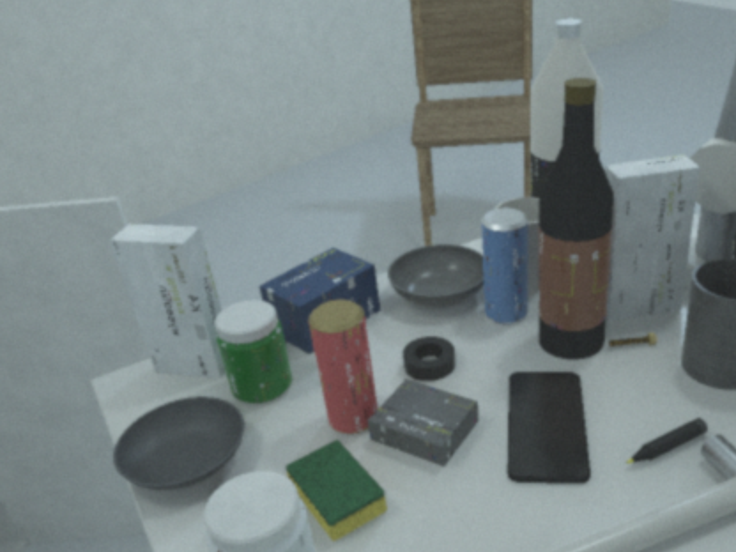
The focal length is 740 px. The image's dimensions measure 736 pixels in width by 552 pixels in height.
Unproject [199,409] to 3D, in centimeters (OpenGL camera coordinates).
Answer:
(-17.6, -14.1, -79.5)

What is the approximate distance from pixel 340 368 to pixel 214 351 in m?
0.202

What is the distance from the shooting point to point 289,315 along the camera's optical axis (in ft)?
2.891

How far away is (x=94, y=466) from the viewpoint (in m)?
1.626

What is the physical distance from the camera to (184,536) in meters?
0.671

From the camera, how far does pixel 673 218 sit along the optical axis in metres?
0.809

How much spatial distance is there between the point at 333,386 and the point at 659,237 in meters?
0.403

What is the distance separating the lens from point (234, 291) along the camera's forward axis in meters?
2.645

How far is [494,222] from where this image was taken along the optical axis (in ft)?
2.742

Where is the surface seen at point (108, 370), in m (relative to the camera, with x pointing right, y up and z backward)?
(-0.503, -0.186, -1.494)

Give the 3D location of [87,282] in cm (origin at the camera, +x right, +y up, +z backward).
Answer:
(-50.4, -1.3, -139.3)

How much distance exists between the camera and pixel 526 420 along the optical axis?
0.731 m

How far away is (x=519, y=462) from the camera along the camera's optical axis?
2.240 ft

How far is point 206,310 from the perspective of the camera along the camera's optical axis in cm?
83.0

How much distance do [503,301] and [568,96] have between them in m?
0.267
